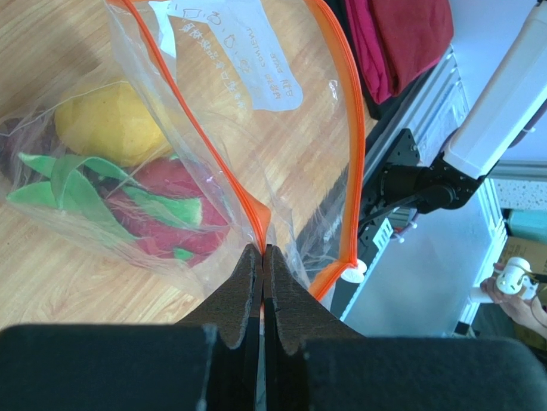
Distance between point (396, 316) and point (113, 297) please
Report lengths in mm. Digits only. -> 506
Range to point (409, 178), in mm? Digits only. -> 553
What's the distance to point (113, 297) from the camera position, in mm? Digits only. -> 339
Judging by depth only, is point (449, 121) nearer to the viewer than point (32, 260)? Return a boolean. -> false
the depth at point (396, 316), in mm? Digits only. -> 679
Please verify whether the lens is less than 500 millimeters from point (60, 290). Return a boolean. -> true
